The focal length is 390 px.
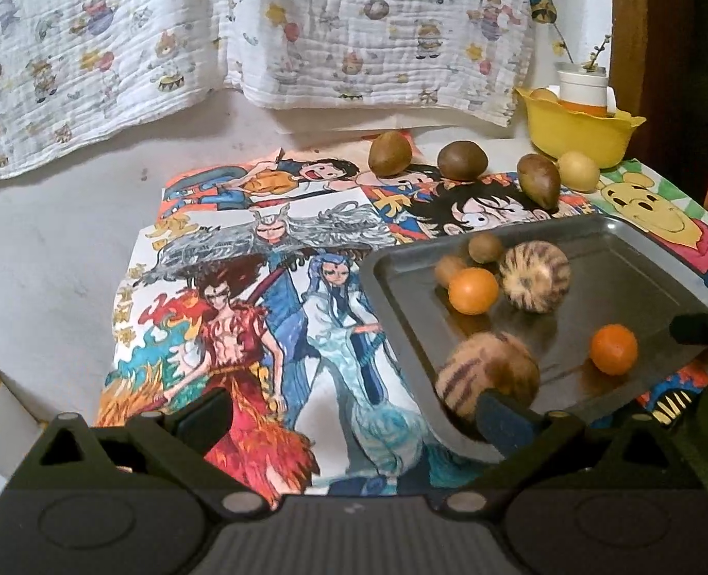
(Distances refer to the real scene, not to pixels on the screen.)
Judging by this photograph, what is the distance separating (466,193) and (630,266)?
8.06 inches

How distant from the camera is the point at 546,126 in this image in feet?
1.594

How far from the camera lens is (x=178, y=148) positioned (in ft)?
1.567

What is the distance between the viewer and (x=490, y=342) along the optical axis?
17.4 cm

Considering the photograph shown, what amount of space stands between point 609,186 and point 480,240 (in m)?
0.331

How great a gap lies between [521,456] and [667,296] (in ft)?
0.999

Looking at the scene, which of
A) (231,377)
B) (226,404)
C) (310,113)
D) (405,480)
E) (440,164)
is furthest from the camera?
(310,113)

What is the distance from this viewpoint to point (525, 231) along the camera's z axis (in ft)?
1.087

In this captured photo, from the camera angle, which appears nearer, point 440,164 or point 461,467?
point 461,467

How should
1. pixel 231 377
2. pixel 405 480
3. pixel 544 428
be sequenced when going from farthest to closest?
pixel 231 377 → pixel 405 480 → pixel 544 428

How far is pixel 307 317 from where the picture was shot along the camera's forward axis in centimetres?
27.0

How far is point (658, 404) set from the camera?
0.176 metres

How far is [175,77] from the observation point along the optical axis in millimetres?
386

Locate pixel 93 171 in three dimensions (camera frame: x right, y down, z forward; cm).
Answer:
(-38.2, -17.3, 44.7)

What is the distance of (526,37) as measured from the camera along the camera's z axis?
47.5cm

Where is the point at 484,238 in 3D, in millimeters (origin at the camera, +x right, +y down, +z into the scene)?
(107, -41, 300)

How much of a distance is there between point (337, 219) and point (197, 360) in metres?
0.204

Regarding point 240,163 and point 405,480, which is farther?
point 240,163

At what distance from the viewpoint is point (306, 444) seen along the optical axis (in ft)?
0.626

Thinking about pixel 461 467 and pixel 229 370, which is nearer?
pixel 461 467

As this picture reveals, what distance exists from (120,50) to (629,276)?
633 millimetres

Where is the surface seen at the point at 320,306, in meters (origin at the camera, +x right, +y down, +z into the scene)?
(-0.025, 0.014, 0.277)

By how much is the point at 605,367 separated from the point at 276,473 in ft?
0.654
